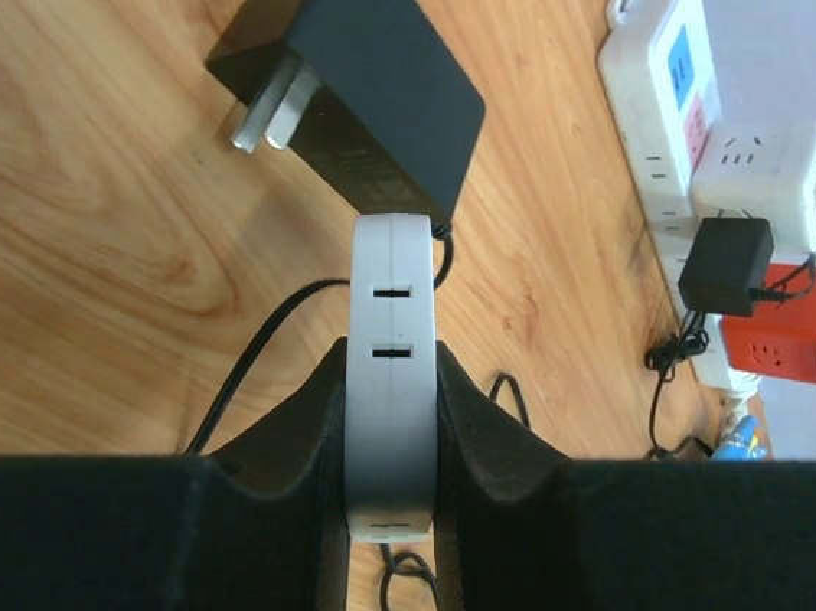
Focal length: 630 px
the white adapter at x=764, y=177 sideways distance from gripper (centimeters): 18.9 to the right
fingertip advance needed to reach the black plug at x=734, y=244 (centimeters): 14.5
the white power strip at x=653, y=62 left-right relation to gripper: right
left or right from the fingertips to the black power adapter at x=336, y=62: left
